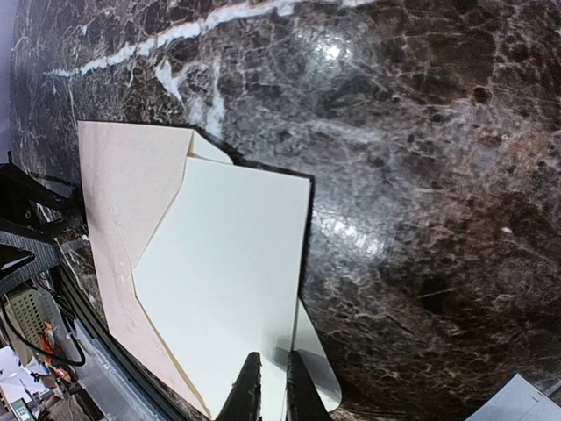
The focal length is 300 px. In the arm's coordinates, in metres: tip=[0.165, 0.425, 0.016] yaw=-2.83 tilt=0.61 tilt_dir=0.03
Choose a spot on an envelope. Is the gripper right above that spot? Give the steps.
Envelope: pixel (181, 302)
Going straight down, the gripper lands at: (278, 357)
Gap right in the image ≈ -0.051 m
Gap up in the image ≈ 0.004 m
Image right, in the arm's axes = (cos(yaw), sin(yaw)) = (cos(-2.83), sin(-2.83)) = (-0.952, -0.307)
Image up, in the arm's axes = (-sin(yaw), cos(yaw)) = (0.307, -0.952)
Move = gap right * image right + gap up * image up = -0.051 * (-0.952, -0.307) + 0.004 * (0.307, -0.952) = (0.050, 0.012) m
New position = tip + move = (0.165, 0.425) + (0.050, 0.012) = (0.215, 0.437) m
Distance to move = sqrt(0.050^2 + 0.012^2) = 0.051 m
Lined up (within 0.02 m)? 0.051 >= 0.02, so no
